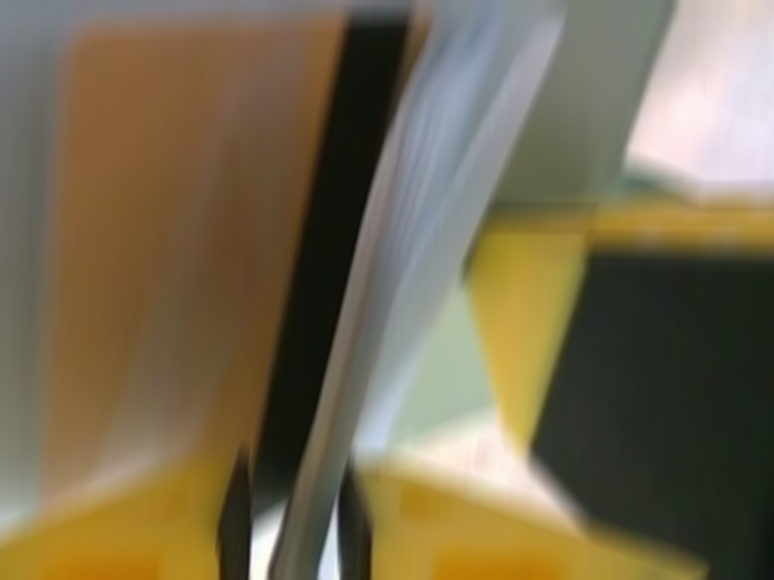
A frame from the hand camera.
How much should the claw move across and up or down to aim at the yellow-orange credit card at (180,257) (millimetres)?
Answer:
Adjust 15 mm left and 21 mm up.
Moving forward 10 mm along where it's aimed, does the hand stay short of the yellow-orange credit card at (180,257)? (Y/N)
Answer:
Y
